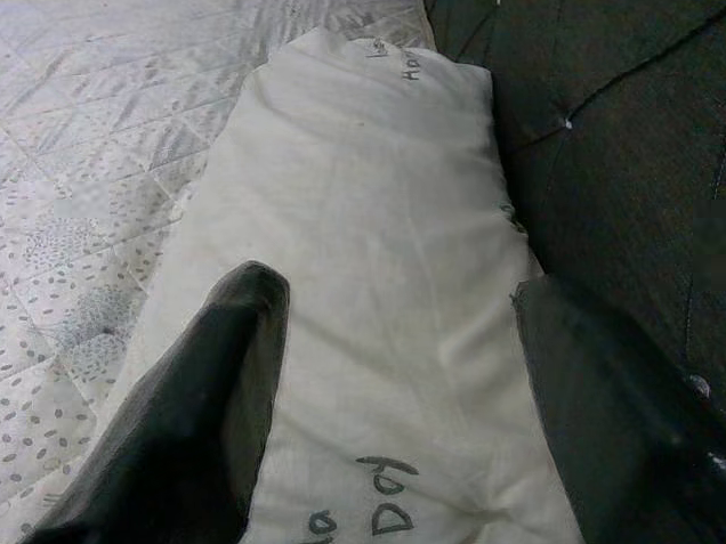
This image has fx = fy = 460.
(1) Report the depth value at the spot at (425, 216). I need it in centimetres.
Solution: About 33.6 cm
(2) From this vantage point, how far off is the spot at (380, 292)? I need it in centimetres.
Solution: About 29.0 cm
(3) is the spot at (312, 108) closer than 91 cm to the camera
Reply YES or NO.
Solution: YES
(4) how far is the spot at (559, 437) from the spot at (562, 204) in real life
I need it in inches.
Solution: About 14.4 in
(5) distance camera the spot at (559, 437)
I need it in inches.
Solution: About 3.2 in
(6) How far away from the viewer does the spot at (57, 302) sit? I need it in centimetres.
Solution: About 45.1 cm
